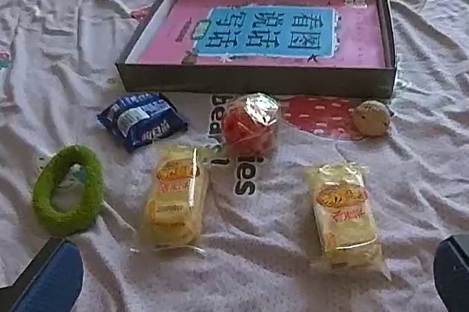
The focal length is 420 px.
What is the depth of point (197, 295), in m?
0.266
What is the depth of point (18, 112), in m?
0.432
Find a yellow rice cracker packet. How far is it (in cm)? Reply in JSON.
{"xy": [347, 228], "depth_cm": 27.2}
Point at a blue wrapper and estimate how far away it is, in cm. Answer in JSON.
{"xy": [136, 119], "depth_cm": 39.3}
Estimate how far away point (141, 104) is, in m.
0.416
